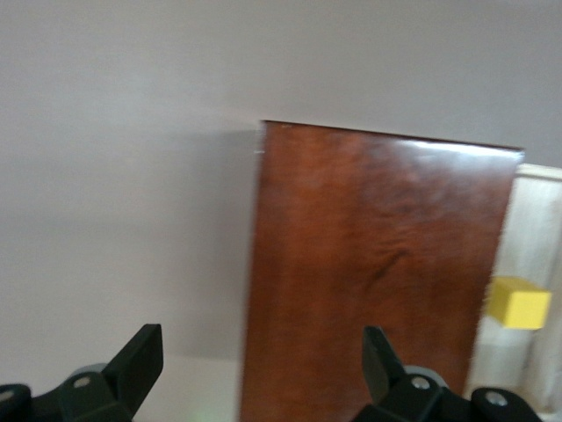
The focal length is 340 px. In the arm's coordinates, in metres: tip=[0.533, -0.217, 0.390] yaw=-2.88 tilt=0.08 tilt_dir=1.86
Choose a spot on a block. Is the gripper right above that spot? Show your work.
Block: at (518, 302)
Spot straight below the gripper: (273, 246)
Offset right in the image ≈ 0.290 m
Offset up in the image ≈ -0.088 m
Image right, in the arm's axes = (cos(yaw), sin(yaw)) = (cos(-2.88), sin(-2.88)) = (-0.966, -0.259)
Image up, in the arm's axes = (-sin(yaw), cos(yaw)) = (0.259, -0.966)
Move = offset right × image right + offset up × image up = 0.290 × (-0.966, -0.259) + (-0.088) × (0.259, -0.966) = (-0.303, 0.010) m
Goal = tip + move = (0.533, -0.217) + (-0.303, 0.010) = (0.230, -0.207) m
Distance to move = √((-0.303)² + 0.010²) = 0.303 m
Lined up (within 0.02 m)? 0.303 ≥ 0.02, so no
